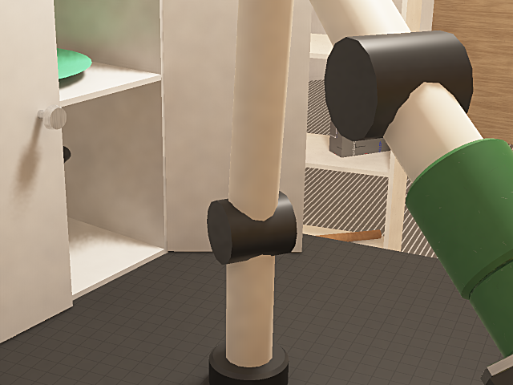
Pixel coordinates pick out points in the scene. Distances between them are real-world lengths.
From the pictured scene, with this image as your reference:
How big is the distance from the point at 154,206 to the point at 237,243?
1.338 ft

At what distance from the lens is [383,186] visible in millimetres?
3581

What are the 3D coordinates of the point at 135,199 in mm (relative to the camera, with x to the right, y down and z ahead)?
(-170, 10, 1216)

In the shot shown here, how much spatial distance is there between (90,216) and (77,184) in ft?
0.169

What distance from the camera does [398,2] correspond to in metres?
5.443

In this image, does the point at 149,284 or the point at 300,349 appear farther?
the point at 149,284

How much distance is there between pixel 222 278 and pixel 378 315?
21.6 centimetres

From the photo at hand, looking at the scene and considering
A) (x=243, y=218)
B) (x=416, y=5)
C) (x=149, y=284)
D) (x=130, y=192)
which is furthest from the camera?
(x=416, y=5)

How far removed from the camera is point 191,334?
1007 mm

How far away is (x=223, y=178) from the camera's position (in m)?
1.178

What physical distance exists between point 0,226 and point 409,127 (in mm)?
573

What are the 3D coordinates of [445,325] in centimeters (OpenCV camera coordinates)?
(22.7, 15.9, 103.8)

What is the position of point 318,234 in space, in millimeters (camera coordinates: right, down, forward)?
(172, 116, 2387)

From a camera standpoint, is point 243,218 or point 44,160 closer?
point 243,218

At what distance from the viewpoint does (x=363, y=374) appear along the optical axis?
932 millimetres

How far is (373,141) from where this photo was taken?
7.173ft

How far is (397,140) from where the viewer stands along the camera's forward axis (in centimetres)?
51.2

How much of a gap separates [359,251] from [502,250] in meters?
0.784

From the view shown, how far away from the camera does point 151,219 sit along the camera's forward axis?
1.208 meters

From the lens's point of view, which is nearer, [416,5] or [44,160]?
[44,160]

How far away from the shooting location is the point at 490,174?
18.46 inches

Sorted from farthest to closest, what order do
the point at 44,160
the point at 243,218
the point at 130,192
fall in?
the point at 130,192
the point at 44,160
the point at 243,218

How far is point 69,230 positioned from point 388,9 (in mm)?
816
